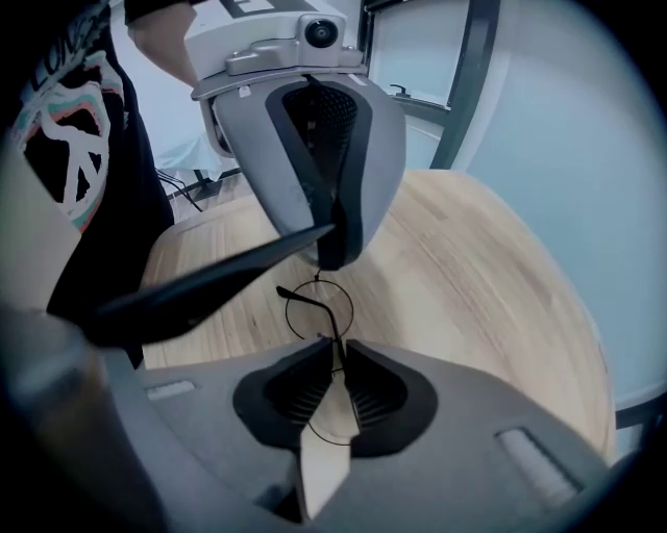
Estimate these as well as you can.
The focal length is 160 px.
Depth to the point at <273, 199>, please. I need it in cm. 6.1 centimeters
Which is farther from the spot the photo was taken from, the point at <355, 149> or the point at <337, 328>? The point at <337, 328>
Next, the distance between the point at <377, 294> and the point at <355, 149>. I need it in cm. 11.7 centimeters
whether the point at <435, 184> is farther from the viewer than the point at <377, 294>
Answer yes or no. Yes
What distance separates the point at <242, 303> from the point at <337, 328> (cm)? 8.5 centimeters
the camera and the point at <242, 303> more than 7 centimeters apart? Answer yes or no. Yes
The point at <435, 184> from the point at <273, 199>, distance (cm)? 36.6 centimeters
